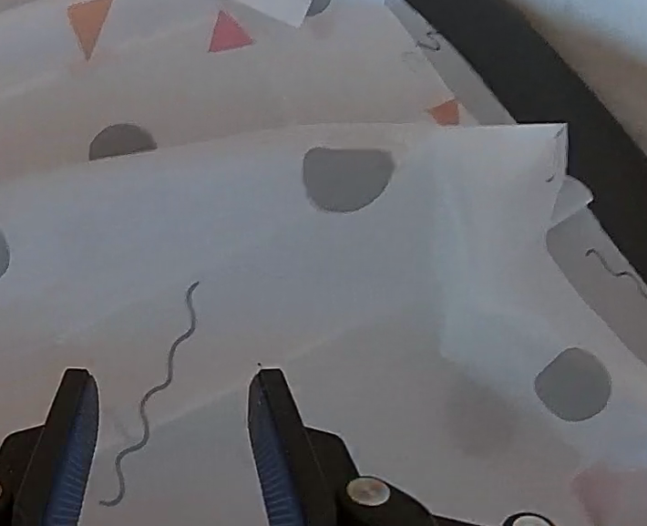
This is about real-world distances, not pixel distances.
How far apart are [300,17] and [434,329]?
0.167 metres

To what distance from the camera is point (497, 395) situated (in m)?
0.200

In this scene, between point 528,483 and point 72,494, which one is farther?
point 528,483

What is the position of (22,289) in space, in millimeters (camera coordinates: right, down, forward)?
(-107, 11, 181)

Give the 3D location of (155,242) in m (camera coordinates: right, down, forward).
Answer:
(-0.056, -0.007, 0.182)

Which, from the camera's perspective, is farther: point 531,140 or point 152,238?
point 531,140

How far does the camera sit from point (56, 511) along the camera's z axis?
0.072 meters

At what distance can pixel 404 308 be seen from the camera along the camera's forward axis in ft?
0.668

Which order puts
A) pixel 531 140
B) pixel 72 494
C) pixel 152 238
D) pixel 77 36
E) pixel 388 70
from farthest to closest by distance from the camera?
pixel 388 70 → pixel 77 36 → pixel 531 140 → pixel 152 238 → pixel 72 494

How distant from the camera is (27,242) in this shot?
6.85 inches

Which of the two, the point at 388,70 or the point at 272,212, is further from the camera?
the point at 388,70

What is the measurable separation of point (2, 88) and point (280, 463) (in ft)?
0.751

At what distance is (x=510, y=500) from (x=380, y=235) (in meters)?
0.109

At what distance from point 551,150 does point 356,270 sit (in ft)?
0.325

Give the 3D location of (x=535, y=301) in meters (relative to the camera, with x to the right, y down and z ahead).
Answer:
(0.077, 0.014, 0.191)

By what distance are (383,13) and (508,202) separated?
167mm

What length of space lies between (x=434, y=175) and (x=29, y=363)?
0.513ft

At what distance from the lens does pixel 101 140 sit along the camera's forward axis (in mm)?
232

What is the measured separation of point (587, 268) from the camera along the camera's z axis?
24.9 centimetres

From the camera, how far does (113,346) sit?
187mm

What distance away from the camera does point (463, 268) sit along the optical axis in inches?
7.40

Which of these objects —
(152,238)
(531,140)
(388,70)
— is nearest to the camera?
(152,238)

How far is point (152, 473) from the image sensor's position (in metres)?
0.172
